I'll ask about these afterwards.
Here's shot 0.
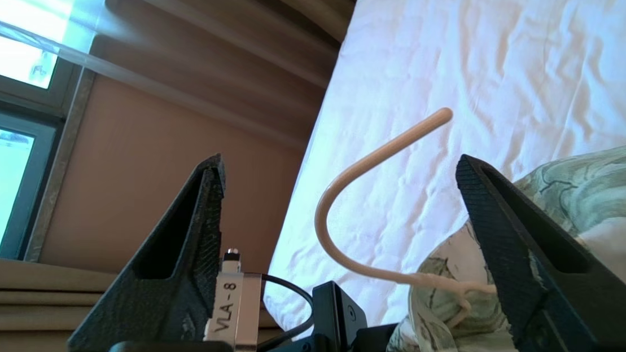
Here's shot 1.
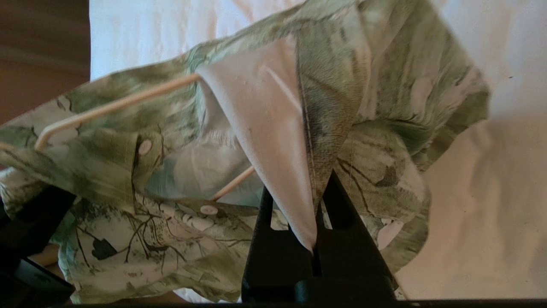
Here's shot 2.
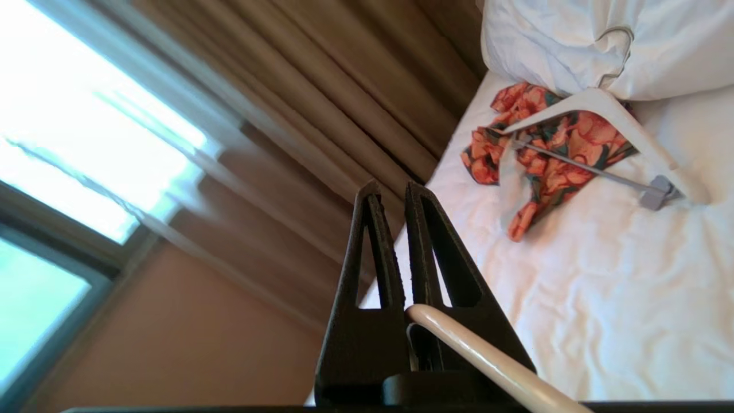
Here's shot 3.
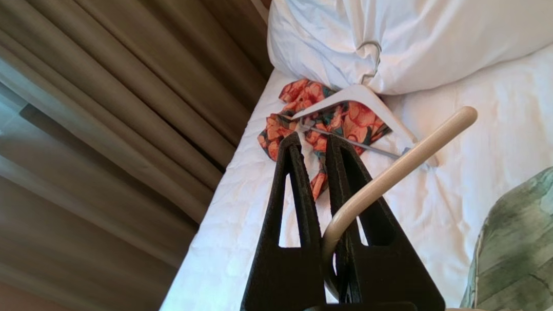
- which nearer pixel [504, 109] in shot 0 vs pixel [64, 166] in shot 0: pixel [504, 109] in shot 0
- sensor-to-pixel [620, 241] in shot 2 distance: 0.54 m
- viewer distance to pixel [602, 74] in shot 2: 0.63 m
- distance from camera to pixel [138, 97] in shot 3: 1.50 m
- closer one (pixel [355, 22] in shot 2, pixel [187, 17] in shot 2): pixel [187, 17] in shot 2
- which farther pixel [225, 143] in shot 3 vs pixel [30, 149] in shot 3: pixel [225, 143] in shot 3
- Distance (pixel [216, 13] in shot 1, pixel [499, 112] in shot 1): 0.41 m
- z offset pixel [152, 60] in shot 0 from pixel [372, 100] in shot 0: 0.51 m
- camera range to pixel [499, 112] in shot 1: 0.26 m
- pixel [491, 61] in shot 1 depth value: 0.26 m
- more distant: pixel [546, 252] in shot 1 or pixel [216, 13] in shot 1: pixel [216, 13] in shot 1
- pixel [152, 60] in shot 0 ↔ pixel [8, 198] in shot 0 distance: 0.69 m
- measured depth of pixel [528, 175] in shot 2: 0.72 m
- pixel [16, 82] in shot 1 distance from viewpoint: 1.03 m
